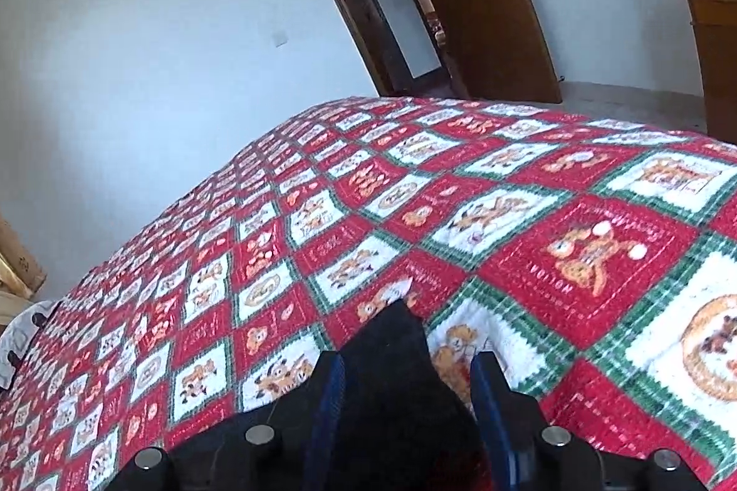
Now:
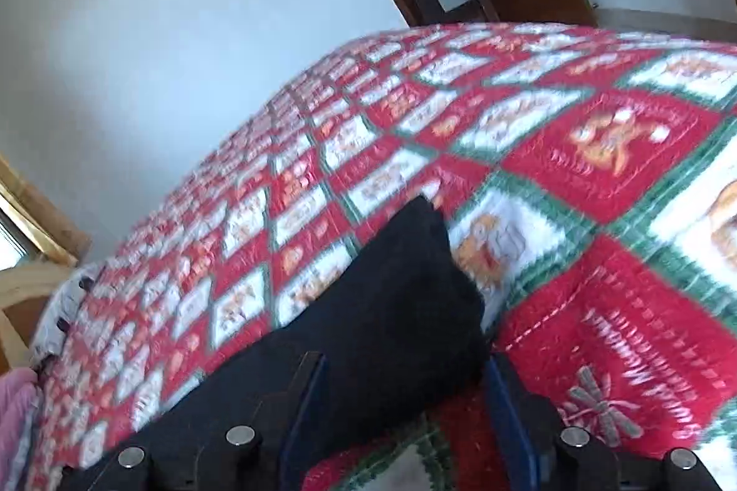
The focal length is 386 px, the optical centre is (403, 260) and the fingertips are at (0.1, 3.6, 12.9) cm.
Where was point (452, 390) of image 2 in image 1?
out of view
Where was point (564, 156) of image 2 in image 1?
[543, 270]
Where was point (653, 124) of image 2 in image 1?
[631, 241]
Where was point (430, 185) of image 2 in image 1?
[402, 281]
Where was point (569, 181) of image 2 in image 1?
[548, 299]
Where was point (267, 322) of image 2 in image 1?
[230, 405]
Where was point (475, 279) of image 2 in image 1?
[455, 391]
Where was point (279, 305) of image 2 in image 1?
[242, 388]
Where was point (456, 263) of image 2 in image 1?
[436, 371]
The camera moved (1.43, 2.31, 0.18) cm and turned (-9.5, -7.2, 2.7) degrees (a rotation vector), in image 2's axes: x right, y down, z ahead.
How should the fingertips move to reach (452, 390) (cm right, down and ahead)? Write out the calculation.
Same point in image 1: out of view, so can't triangulate
Estimated depth ~ 13.7 cm
Right of the camera ~ 1.8 cm
Down from the camera ~ 4.8 cm
Offset = (right, down, depth) - fingertips = (1.8, 4.8, 13.7) - (0.1, 3.6, 12.9) = (1.7, 1.2, 0.8) cm
Would closing now pinch that exact spot? maybe
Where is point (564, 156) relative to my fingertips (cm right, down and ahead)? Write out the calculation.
Same point in image 1: (543, 270)
Lens distortion: too large to triangulate
Estimated depth ~ 17.7 cm
Right of the camera ~ 8.1 cm
Down from the camera ~ -5.2 cm
Offset = (right, down, depth) - fingertips = (8.1, -5.2, 17.7) - (0.1, 3.6, 12.9) = (8.0, -8.8, 4.8) cm
Would closing now pinch that exact spot? no
